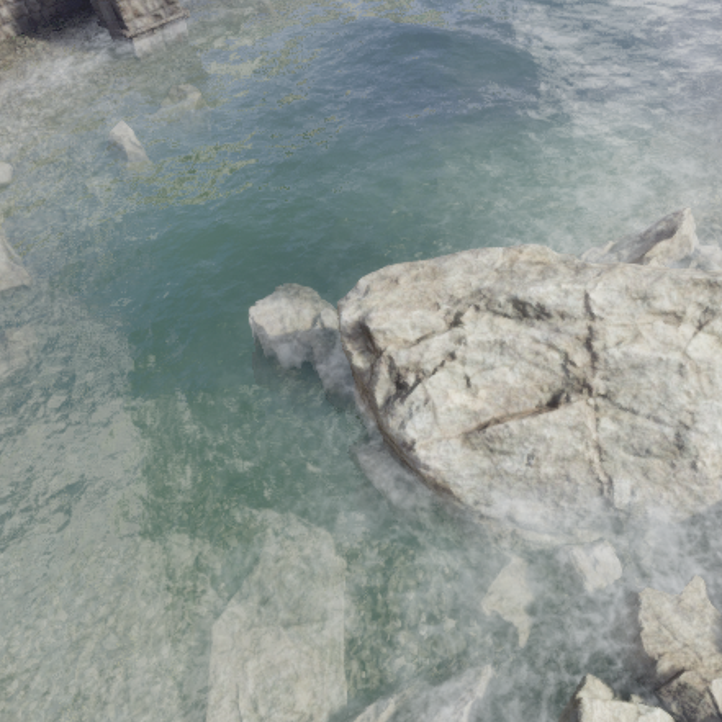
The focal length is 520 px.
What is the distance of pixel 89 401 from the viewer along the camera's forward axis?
1195 cm

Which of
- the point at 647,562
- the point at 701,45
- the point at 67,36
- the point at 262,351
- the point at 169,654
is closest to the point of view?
the point at 647,562

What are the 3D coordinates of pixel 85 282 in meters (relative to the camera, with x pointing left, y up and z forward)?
(6.78, 1.86, 13.94)

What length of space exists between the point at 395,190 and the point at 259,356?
6945mm

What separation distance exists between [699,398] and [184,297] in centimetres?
1137

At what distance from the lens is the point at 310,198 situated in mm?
15404

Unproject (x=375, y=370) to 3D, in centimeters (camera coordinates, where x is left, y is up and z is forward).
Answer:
(-26, -19, 807)

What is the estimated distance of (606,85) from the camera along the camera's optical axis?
54.7 feet

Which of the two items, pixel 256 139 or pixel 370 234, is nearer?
pixel 370 234

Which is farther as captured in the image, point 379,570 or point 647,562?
point 379,570

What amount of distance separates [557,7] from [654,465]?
63.2 feet

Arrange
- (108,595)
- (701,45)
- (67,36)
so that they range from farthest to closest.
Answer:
1. (67,36)
2. (701,45)
3. (108,595)

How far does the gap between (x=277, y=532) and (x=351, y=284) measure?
637 cm

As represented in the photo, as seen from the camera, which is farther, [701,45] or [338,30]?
[338,30]

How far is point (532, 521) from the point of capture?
25.9 ft

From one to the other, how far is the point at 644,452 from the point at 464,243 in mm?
7693

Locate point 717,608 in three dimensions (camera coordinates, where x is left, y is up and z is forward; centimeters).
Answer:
(-489, -338, 648)

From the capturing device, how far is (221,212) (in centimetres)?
1525

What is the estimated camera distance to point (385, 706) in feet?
22.9

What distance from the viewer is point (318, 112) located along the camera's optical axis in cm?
1774

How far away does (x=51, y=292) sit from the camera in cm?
1381

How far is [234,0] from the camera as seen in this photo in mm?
21211

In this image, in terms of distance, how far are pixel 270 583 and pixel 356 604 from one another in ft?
5.01
